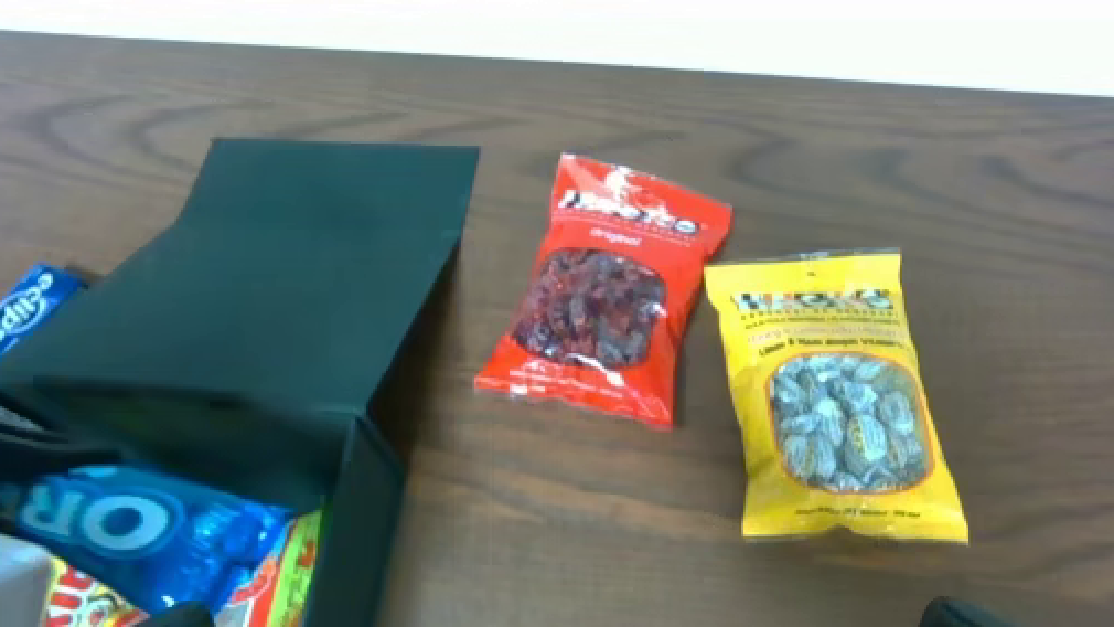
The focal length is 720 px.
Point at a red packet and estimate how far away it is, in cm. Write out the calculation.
Location: (590, 345)
Opposite edges: (534, 272), (686, 316)
Span in the image = √((686 − 534)² + (316 − 272)²) = 158 px
True span ≈ 9.2 cm
Distance = focal length × true span ÷ span in the image = 720 × 9.2 ÷ 158 = 41.9 cm
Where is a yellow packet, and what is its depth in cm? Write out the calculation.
Location: (843, 462)
Opposite edges: (740, 419), (923, 391)
Span in the image = √((923 − 740)² + (419 − 391)²) = 185 px
True span ≈ 9.4 cm
Distance = focal length × true span ÷ span in the image = 720 × 9.4 ÷ 185 = 36.6 cm
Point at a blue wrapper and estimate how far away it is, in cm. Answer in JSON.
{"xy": [45, 288], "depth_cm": 44.6}
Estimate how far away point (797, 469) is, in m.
0.354
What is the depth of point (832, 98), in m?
0.503
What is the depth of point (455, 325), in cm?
44.0
